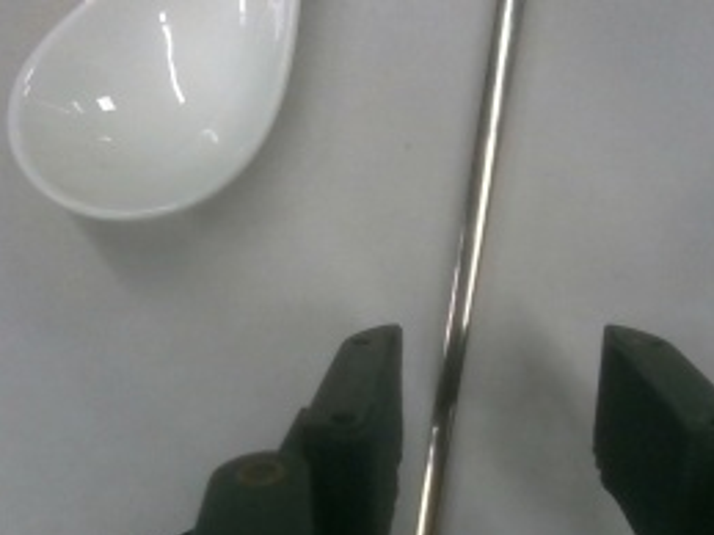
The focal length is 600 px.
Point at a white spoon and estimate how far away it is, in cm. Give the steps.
Location: (150, 84)
Edges: (9, 110), (277, 110)
Size in the image = 277 - 9 = 268 px
Actual size ≈ 4.5 cm
Depth = focal length * actual size / size in the image = 600 * 4.5 / 268 = 10.1 cm
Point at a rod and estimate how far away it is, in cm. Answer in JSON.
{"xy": [483, 144], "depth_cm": 12.6}
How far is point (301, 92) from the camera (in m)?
0.12
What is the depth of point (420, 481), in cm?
13.0
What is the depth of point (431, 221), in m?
0.13
